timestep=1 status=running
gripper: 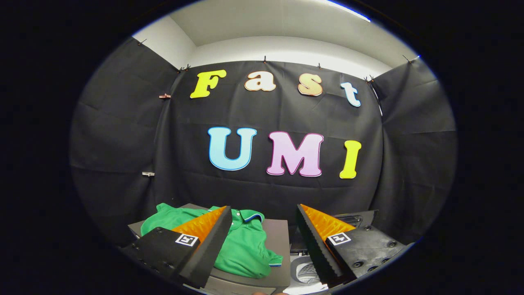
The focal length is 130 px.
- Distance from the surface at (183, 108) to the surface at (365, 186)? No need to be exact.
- around 1.76 m
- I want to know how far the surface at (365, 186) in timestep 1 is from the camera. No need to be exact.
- around 0.85 m
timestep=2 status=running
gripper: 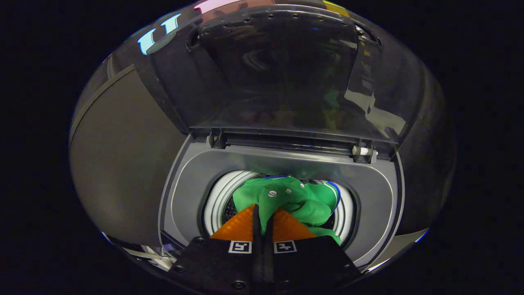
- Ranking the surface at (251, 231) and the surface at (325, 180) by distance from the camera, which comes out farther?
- the surface at (325, 180)
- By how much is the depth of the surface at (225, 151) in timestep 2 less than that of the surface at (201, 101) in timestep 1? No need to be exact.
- 0.70 m
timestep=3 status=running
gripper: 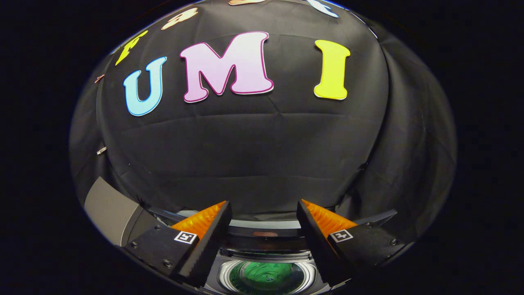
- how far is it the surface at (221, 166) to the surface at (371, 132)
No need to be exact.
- around 0.91 m
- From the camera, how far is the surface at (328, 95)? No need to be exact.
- around 0.50 m
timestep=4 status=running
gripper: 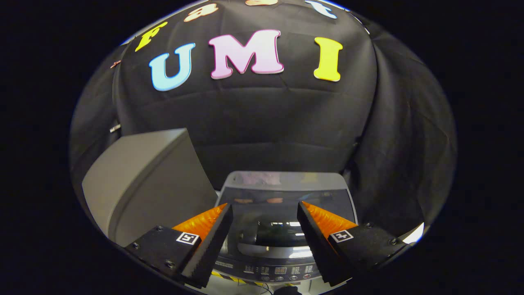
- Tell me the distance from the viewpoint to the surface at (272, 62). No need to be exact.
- around 0.40 m
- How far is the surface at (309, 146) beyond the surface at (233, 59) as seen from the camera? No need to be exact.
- around 0.25 m
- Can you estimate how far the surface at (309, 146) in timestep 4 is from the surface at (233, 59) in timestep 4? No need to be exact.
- around 0.57 m
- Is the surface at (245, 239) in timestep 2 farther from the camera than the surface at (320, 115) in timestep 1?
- no
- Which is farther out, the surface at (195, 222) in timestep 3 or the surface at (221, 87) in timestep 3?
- the surface at (221, 87) in timestep 3
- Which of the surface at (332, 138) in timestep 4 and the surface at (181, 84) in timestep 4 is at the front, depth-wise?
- the surface at (181, 84) in timestep 4
